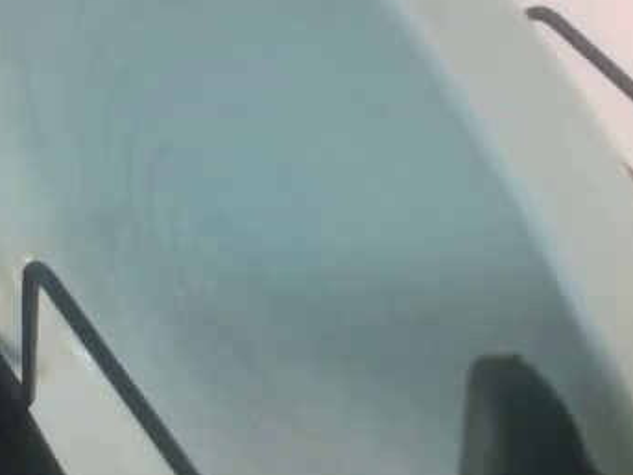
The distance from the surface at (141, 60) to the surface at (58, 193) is 5.8 cm.
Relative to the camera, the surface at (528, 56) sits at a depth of 9.6 cm.
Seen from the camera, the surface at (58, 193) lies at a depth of 21.8 cm.
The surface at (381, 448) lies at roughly 17.0 cm from the camera.
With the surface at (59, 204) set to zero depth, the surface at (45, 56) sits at -2.9 cm.
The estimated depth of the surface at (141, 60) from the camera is 16.9 cm.
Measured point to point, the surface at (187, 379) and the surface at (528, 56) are 13.0 cm apart.
